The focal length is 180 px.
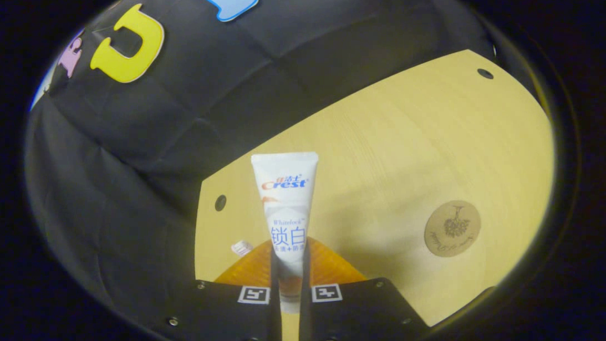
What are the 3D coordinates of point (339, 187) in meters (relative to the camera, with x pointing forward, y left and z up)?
(0.329, -0.067, -0.033)

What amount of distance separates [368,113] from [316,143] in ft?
0.49

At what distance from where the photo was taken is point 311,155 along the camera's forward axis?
101 mm

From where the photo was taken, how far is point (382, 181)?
0.946 feet

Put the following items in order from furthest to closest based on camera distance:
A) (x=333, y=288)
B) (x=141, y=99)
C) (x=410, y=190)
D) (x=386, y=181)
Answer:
(x=141, y=99) > (x=386, y=181) > (x=410, y=190) > (x=333, y=288)

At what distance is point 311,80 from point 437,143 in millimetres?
366

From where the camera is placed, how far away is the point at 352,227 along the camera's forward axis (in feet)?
0.90

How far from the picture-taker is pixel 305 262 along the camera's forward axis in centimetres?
10.7

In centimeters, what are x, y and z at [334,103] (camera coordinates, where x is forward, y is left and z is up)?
(47.6, -9.1, 21.3)

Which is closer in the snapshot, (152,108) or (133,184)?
(152,108)

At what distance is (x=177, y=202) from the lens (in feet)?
2.77

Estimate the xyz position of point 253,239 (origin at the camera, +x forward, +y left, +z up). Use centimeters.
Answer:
(35.1, 10.2, -16.6)

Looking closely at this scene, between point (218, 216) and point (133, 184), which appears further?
point (133, 184)

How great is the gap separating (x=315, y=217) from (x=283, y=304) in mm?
202

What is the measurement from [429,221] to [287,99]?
48.4 centimetres

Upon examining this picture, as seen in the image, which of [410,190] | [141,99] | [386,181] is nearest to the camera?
[410,190]

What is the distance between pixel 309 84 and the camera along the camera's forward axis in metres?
0.46

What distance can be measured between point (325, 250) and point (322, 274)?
30 millimetres

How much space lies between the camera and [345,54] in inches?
15.15

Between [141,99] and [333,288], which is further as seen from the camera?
[141,99]

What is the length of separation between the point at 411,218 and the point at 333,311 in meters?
0.23

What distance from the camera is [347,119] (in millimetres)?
413

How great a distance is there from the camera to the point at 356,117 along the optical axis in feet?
1.31
